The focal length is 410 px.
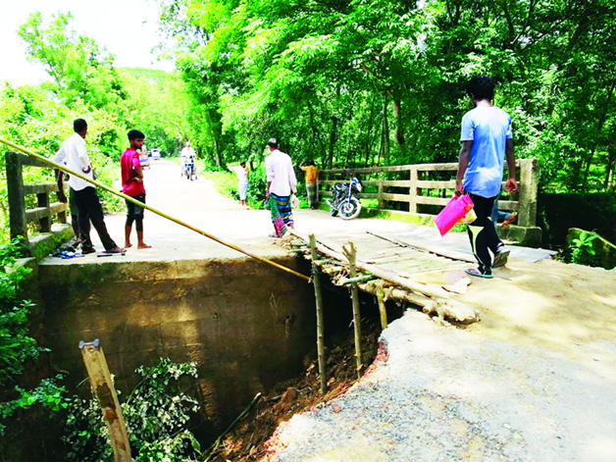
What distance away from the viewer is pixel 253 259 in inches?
231

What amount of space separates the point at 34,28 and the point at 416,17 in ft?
83.4

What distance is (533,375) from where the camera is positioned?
262cm

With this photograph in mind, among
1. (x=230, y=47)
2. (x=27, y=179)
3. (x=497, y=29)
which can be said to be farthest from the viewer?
(x=230, y=47)

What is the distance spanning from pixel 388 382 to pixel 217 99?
2290 cm

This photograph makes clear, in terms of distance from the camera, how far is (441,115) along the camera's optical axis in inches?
437

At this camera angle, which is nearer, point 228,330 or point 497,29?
point 228,330

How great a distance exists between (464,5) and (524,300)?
1129 centimetres

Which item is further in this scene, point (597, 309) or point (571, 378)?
point (597, 309)

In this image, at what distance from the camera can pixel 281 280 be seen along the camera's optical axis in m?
6.15

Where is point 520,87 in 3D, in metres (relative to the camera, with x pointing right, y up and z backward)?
(5.41, 3.65, -10.51)

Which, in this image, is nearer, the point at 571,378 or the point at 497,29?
the point at 571,378

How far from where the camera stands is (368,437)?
6.91 feet

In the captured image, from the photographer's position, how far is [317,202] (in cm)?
1410

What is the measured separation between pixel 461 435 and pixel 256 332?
4.44 meters

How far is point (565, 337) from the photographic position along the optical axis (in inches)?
125

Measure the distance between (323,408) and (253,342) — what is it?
3.92 metres

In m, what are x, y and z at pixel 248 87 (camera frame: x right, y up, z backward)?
(-2.93, 7.06, -20.19)

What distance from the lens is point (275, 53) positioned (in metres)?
11.9

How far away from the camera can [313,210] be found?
13.6 m

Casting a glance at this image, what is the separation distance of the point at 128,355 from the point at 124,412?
2.43 ft

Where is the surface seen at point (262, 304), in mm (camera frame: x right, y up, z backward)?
(-683, -1101, -6134)

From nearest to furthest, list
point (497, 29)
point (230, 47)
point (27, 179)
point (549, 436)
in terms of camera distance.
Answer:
point (549, 436), point (27, 179), point (497, 29), point (230, 47)
